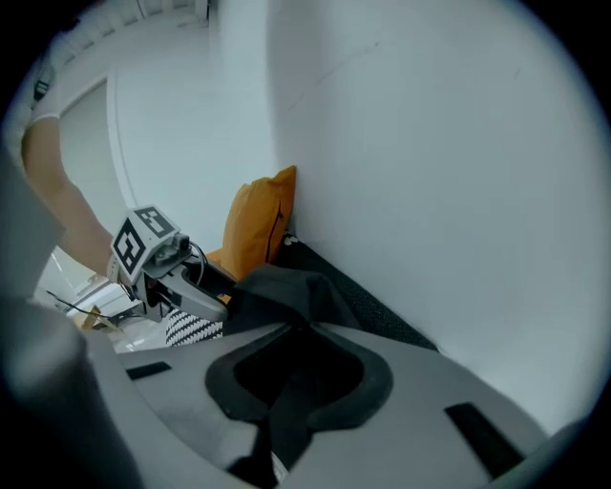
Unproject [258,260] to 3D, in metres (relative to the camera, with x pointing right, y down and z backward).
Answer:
(-0.105, 0.031, -0.308)

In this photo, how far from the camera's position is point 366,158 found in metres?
0.13

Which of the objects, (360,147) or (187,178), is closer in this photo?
(360,147)

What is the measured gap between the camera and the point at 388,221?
13.7 cm

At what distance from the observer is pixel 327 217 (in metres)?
0.23

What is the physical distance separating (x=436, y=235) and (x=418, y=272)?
4.3 cm

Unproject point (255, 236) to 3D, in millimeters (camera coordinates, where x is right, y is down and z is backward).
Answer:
(-107, -21, -296)

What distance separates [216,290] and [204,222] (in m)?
0.90

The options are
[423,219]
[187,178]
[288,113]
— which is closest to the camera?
[423,219]

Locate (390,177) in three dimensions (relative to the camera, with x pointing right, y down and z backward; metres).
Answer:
(0.079, -0.065, -0.116)

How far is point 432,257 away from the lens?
0.10 metres

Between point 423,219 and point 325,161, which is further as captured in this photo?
point 325,161

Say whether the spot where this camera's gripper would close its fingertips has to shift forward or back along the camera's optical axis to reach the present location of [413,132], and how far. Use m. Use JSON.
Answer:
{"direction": "back", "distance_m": 0.025}

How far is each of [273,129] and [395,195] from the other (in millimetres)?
319

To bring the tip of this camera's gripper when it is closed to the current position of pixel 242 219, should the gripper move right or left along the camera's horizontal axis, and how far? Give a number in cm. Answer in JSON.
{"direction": "left", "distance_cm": 13.1}

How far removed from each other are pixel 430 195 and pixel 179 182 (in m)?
1.23

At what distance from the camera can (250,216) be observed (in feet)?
0.96

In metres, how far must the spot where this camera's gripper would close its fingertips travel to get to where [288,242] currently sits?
0.28

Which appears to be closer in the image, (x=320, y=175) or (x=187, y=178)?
(x=320, y=175)

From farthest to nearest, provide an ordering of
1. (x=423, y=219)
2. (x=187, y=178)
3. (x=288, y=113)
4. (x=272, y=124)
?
(x=187, y=178) → (x=272, y=124) → (x=288, y=113) → (x=423, y=219)

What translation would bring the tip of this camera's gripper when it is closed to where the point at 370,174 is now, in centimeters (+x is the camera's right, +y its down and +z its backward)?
(7.5, -12.8, -2.7)

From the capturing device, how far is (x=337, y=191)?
0.19 metres

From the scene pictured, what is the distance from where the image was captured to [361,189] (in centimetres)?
15.3

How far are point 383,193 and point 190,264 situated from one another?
283mm

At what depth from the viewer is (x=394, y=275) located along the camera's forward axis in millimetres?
150

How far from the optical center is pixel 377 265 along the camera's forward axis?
0.17 m

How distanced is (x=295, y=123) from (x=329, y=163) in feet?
0.39
